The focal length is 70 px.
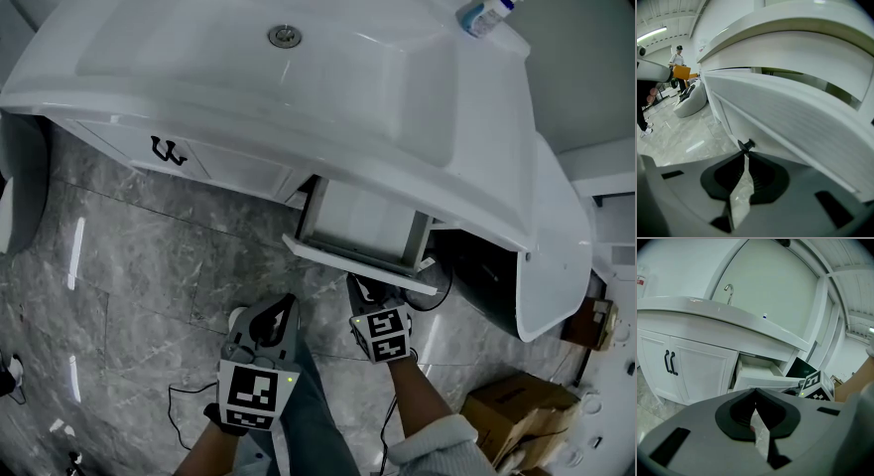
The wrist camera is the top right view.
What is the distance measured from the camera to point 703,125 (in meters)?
0.870

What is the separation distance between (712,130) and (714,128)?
0.117 feet

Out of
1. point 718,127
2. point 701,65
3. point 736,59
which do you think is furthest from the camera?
point 718,127

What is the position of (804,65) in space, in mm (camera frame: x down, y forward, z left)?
(-102, 103, -98)

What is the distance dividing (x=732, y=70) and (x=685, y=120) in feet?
4.637

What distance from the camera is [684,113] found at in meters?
0.921

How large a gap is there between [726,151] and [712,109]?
50.2cm

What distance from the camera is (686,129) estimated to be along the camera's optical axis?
2.635 feet

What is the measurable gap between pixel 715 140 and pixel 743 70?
781mm

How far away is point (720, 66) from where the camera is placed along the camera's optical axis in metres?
0.275

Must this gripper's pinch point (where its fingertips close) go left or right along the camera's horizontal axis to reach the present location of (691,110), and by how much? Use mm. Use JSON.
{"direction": "left", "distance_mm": 1178}

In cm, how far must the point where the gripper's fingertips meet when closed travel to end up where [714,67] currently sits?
45.4

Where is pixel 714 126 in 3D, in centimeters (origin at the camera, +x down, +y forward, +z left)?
(10.7, 87.1, 56.3)

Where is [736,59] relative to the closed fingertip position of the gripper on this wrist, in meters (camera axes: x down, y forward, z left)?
(-0.263, 0.091, 0.046)

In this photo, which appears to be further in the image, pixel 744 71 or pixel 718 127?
pixel 718 127

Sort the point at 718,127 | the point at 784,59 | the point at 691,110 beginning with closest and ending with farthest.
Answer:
the point at 784,59
the point at 718,127
the point at 691,110

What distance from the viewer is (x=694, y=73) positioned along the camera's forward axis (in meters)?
2.169

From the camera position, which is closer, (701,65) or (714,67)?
(714,67)

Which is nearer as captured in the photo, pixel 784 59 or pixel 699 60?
pixel 784 59

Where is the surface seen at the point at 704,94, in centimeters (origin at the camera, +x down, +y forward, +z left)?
(-47.2, 112.9, 99.2)

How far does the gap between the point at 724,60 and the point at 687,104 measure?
4.049ft

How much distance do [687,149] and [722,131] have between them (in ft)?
1.677

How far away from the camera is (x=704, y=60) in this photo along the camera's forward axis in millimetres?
348

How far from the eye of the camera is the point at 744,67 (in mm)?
204

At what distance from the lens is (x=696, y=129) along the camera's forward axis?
0.816 m

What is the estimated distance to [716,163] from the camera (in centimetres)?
6.2

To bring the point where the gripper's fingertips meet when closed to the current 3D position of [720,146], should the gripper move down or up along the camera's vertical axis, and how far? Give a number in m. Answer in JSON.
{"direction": "down", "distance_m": 0.250}
